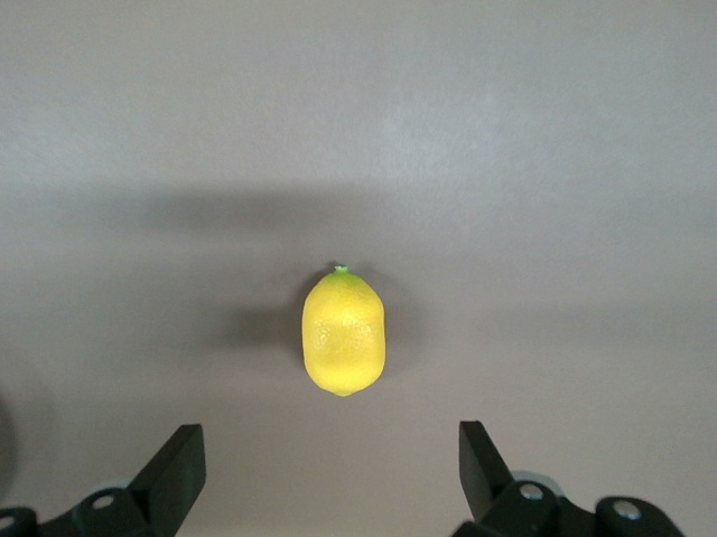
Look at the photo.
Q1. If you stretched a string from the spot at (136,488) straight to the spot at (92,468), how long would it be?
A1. 32.0 cm

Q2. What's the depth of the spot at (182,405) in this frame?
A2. 35.1 cm

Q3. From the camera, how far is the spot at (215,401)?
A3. 35.1 cm

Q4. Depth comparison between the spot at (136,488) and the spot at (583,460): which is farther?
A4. The spot at (583,460)

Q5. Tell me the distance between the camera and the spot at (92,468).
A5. 36.3 cm

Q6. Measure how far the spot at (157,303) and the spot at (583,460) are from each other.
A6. 37.2 cm

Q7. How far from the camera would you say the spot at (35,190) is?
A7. 31.5 cm

